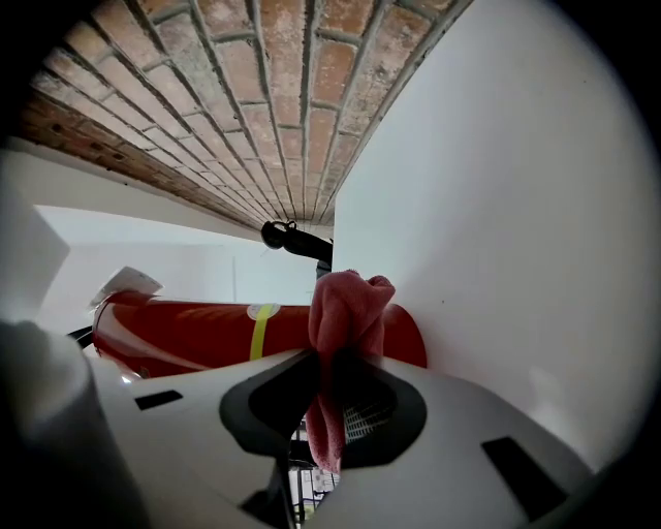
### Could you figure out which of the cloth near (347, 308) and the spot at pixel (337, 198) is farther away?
The spot at pixel (337, 198) is the farther one.

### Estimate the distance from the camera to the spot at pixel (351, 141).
About 10 inches.

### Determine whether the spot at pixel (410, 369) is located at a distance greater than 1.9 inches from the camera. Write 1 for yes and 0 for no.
1

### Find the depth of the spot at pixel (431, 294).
Depth: 5 inches.

